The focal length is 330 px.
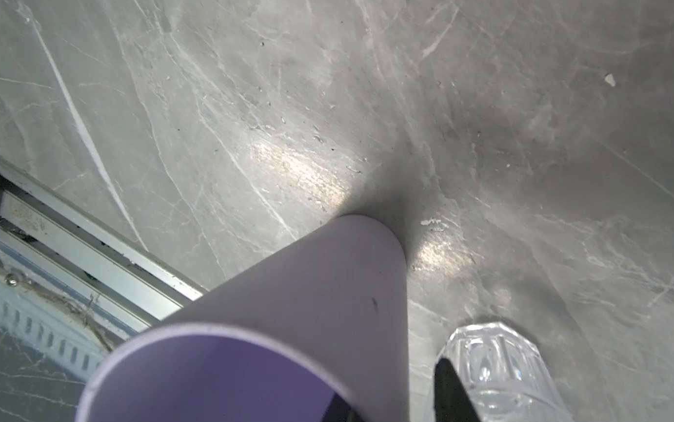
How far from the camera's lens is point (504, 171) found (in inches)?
6.43

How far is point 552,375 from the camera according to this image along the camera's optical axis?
0.186 m

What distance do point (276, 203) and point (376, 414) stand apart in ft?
0.487

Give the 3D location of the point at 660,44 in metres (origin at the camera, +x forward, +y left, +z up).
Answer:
(0.125, -0.149, 0.071)

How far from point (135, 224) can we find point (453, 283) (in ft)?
0.715

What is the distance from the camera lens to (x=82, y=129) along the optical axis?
0.245 m

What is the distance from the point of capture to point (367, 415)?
80 millimetres

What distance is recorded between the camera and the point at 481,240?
0.177 metres

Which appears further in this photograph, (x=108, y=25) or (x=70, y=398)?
(x=70, y=398)

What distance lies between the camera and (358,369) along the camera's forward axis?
0.299 feet

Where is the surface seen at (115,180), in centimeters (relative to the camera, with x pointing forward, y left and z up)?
(24.8, 14.5, 2.0)

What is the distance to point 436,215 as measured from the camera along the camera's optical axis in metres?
0.182

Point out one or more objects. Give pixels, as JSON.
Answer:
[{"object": "lilac tumbler", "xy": [312, 291]}, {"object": "clear glass", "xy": [500, 362]}]

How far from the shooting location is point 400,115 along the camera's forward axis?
0.173 metres

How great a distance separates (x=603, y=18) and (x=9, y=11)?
34.3 centimetres

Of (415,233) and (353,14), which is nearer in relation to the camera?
(353,14)

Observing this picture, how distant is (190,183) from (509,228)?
19.9cm

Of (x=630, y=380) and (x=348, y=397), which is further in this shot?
(x=630, y=380)
